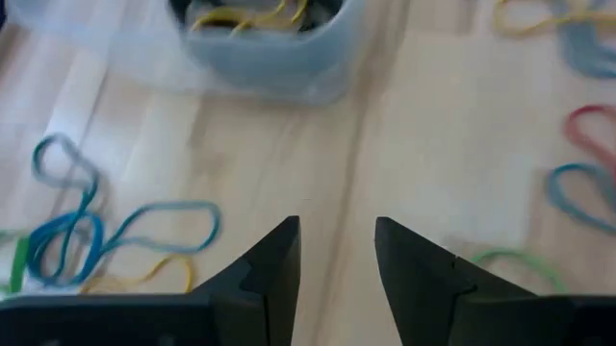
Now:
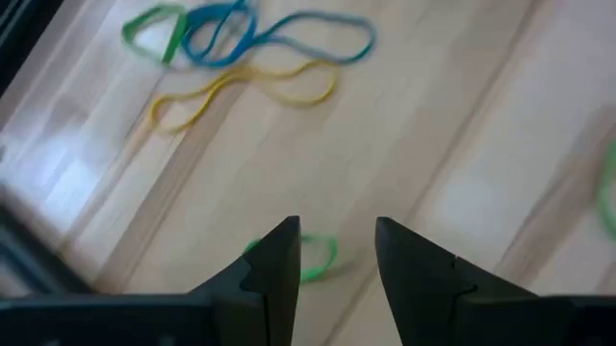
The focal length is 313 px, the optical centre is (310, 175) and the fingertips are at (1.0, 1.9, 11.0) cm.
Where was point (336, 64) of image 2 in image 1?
[188, 255]
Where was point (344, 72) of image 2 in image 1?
[197, 259]
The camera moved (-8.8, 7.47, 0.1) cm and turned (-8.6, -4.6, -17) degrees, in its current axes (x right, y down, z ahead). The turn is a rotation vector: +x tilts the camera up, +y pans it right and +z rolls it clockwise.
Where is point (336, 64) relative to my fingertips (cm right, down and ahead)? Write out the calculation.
In image 1: (188, 255)
Lens distortion: small
Without the rotation = (188, 255) rotated by (8.6, 4.6, 17) degrees = (207, 172)
Parallax in x = 207 - 336 = -129 px
Pixels from centre = 207 - 310 = -103 px
Depth = (focal length * move right - pixels from centre * move ahead) / parallax = (313 * (-8.8) - (-103) * 0.1) / (-129) = (-2754.4 - (-10.3)) / (-129) = -2744.1 / (-129) = 21.3 cm
Right of the camera = (x - centre x) * depth / focal length = (336 - 310) * 21.3 / 313 = 1.8 cm
Down from the camera = (y - centre y) * depth / focal length = (64 - 175) * 21.3 / 313 = -7.6 cm
Offset = (right, down, depth) - fingertips = (1.8, -7.6, 21.3) - (1.0, 1.9, 11.0) = (0.8, -9.5, 10.3) cm
Is that point where the fingertips would close? no
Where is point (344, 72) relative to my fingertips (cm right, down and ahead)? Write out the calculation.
In image 1: (197, 259)
Lens distortion: small
Without the rotation = (197, 259) rotated by (8.6, 4.6, 17) degrees = (215, 178)
Parallax in x = 215 - 344 = -129 px
Pixels from centre = 215 - 310 = -95 px
Depth = (focal length * move right - pixels from centre * move ahead) / parallax = (313 * (-8.8) - (-95) * 0.1) / (-129) = (-2754.4 - (-9.5)) / (-129) = -2744.9 / (-129) = 21.3 cm
Right of the camera = (x - centre x) * depth / focal length = (344 - 310) * 21.3 / 313 = 2.3 cm
Down from the camera = (y - centre y) * depth / focal length = (72 - 175) * 21.3 / 313 = -7.0 cm
Offset = (right, down, depth) - fingertips = (2.3, -7.0, 21.3) - (1.0, 1.9, 11.0) = (1.3, -8.9, 10.3) cm
Is that point where the fingertips would close? no
